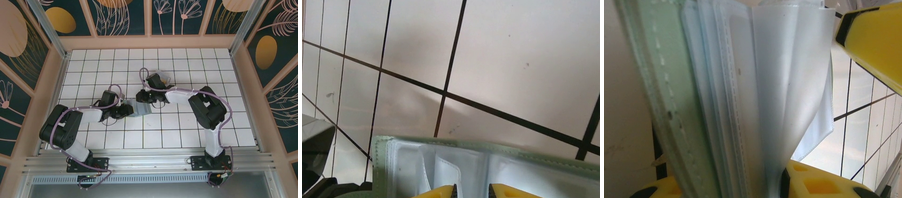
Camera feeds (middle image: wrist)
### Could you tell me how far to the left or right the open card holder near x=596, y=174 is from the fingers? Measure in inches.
right: 2.3

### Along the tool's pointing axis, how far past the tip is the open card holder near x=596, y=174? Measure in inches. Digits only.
0.3

